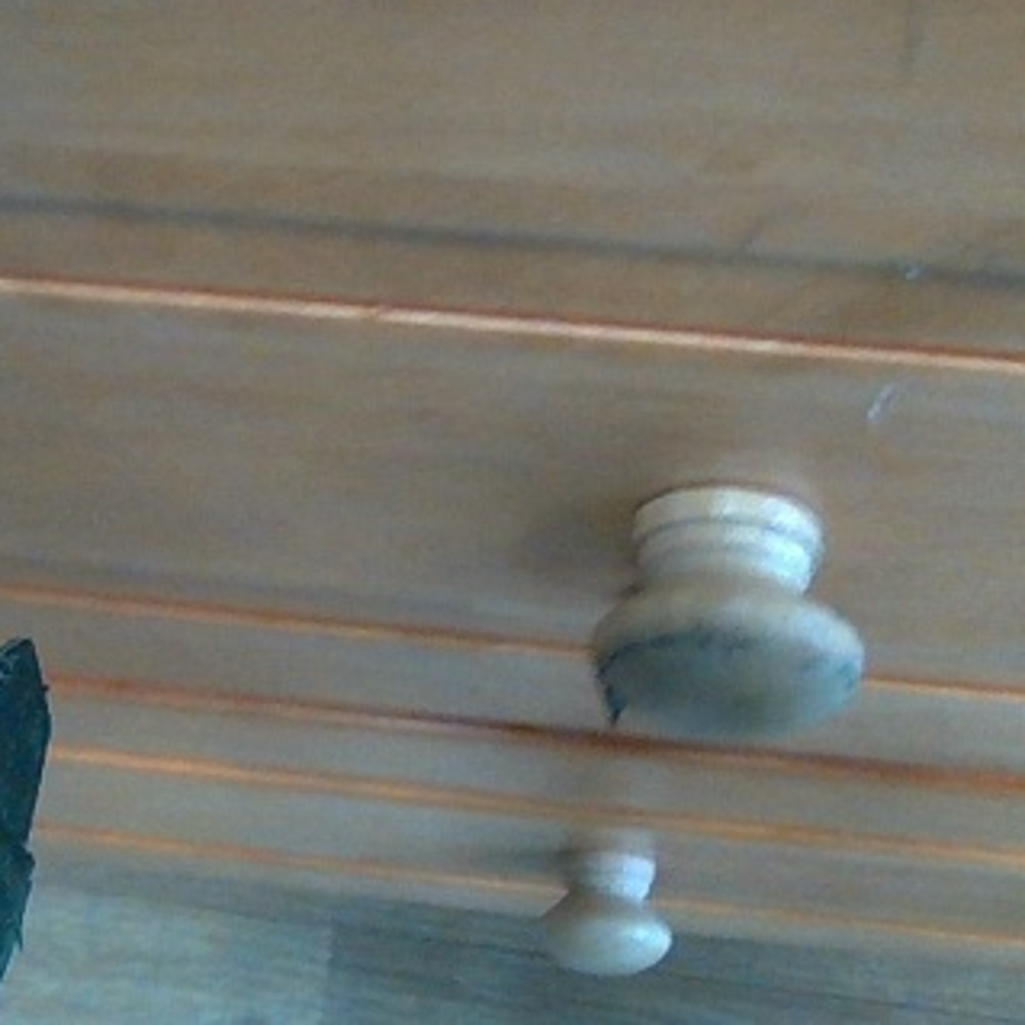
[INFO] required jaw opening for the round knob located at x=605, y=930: 2.1 cm.
